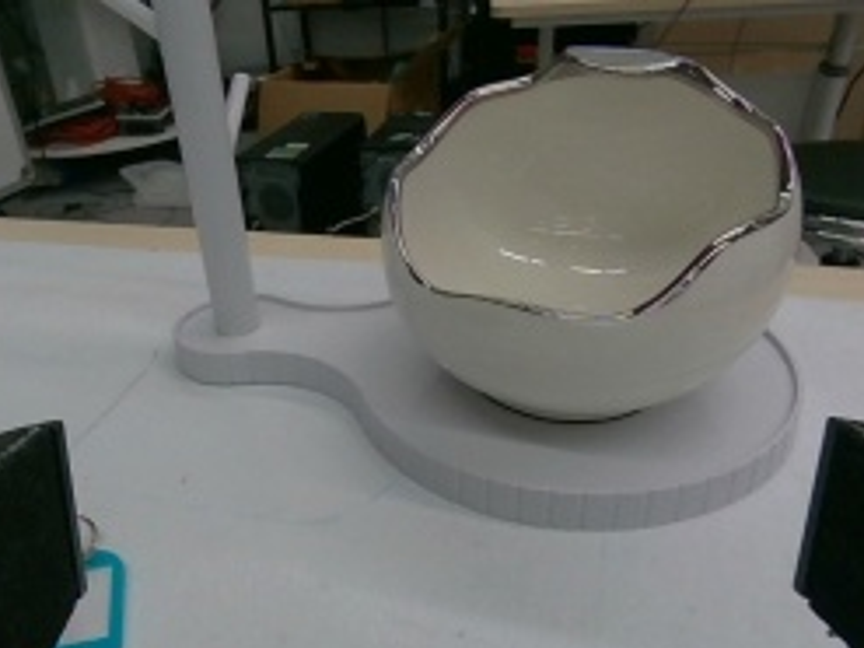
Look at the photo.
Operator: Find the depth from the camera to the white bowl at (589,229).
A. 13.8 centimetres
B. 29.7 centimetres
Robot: B
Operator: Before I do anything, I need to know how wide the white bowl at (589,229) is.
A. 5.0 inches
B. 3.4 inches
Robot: A
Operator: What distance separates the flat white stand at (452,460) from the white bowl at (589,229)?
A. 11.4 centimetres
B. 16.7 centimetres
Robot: A
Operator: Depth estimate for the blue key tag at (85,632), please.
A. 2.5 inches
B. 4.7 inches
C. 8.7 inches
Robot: C
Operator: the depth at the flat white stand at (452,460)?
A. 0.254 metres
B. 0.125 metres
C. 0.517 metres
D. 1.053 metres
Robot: A
